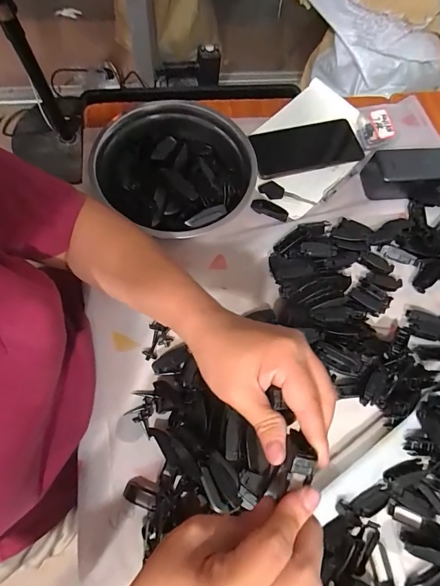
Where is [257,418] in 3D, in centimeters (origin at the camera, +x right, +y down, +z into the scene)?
(2.5, 8.3, 22.7)

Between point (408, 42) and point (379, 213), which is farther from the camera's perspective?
point (408, 42)

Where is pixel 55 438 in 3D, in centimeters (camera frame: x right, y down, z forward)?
(-15.9, 14.1, 33.3)

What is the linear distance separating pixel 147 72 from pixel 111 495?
1.41 metres

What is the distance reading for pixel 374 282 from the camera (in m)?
0.45

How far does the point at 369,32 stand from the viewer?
0.91m

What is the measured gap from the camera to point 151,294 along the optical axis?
11.38 inches

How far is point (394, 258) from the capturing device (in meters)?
0.47

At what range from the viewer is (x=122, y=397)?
390 mm

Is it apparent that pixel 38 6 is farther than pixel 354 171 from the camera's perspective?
Yes

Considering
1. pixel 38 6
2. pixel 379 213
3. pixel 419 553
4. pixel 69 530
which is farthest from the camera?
pixel 38 6

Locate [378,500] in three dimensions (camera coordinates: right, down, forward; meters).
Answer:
(0.168, 0.220, 0.365)

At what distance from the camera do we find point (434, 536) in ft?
1.21

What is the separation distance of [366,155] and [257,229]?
22.0cm

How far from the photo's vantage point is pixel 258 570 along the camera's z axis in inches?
6.83

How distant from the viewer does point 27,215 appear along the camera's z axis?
27.5 cm

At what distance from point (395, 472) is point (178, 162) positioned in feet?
1.43

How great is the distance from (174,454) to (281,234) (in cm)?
29.8

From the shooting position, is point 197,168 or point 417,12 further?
point 417,12

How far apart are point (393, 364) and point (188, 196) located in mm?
320

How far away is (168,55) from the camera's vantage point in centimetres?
110.2

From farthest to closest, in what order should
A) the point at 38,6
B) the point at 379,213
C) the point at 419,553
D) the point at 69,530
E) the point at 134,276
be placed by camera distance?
the point at 38,6 → the point at 379,213 → the point at 69,530 → the point at 419,553 → the point at 134,276

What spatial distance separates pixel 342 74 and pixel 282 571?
1171 mm
